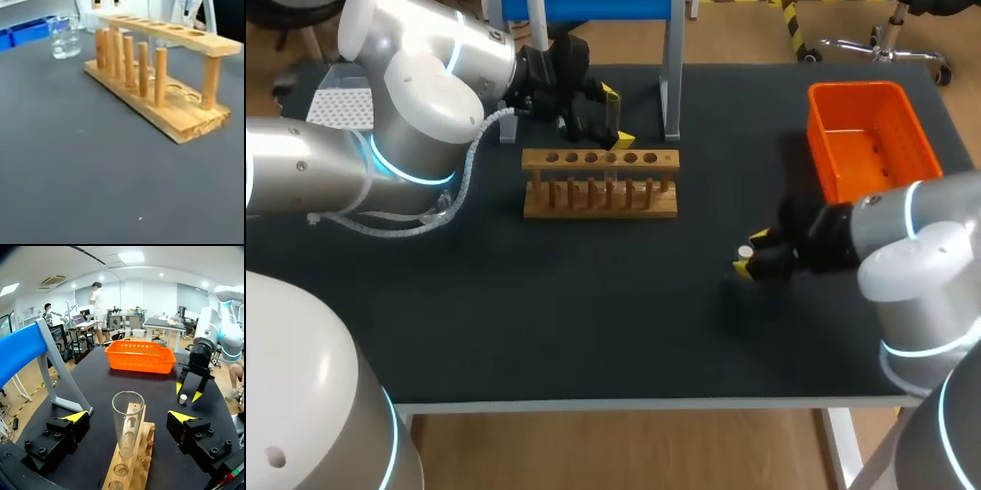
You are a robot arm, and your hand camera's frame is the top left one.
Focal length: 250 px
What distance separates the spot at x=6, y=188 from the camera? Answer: about 0.187 m
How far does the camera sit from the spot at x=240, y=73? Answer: about 0.356 m
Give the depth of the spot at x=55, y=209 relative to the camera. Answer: about 0.164 m
